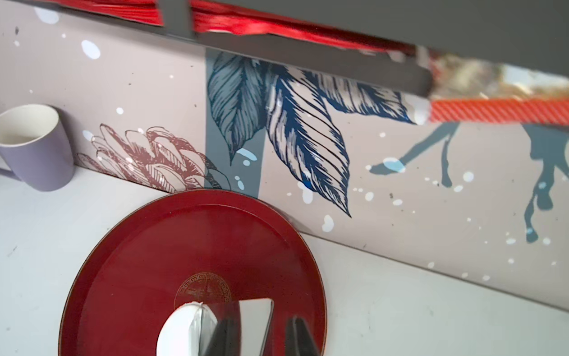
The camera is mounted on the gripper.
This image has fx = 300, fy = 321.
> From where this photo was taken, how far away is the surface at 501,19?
0.109 m
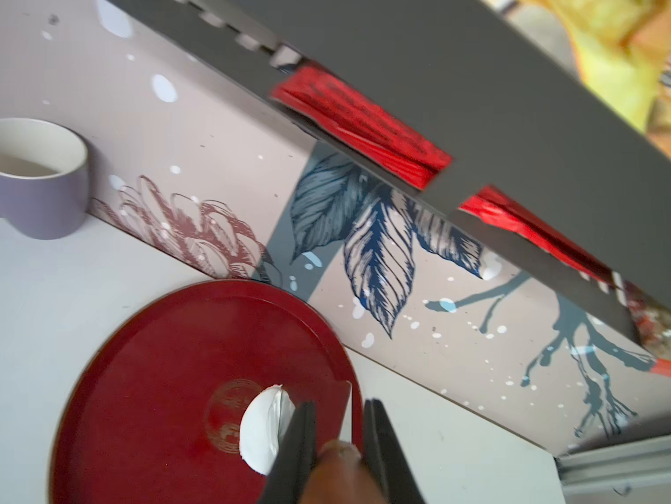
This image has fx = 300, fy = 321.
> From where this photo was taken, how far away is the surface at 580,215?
0.100 m
